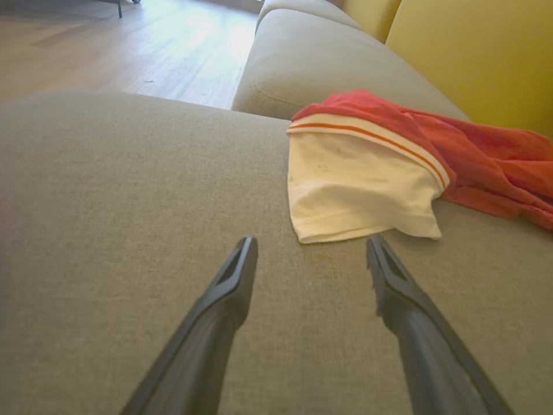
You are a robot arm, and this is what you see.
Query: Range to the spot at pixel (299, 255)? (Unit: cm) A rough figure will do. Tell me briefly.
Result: Looking through the camera, the spot at pixel (299, 255) is about 19 cm away.
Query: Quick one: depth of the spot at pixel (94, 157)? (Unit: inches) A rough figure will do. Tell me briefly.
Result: Seen from the camera, the spot at pixel (94, 157) lies at a depth of 9 in.
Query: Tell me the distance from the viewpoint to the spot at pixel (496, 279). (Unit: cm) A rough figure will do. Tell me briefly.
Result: In camera coordinates, the spot at pixel (496, 279) has a depth of 20 cm.
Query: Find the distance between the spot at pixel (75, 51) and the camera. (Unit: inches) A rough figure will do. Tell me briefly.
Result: The spot at pixel (75, 51) lies at roughly 52 in from the camera.
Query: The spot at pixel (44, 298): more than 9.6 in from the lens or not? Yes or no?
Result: No
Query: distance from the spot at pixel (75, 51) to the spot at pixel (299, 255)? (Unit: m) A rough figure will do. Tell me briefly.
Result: distance from the spot at pixel (75, 51) to the spot at pixel (299, 255) is roughly 1.63 m
